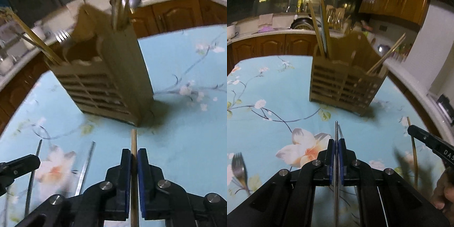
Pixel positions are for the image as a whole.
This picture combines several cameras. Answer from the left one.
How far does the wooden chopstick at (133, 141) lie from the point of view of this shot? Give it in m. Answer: 0.14 metres
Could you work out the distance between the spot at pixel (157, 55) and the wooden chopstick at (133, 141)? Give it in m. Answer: 0.30 metres
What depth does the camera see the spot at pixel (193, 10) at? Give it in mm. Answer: 891 millimetres
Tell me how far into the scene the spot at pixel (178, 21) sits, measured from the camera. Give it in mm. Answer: 986 millimetres
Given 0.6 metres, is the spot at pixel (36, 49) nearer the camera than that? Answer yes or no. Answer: no
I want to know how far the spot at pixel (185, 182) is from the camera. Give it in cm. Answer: 15 centimetres
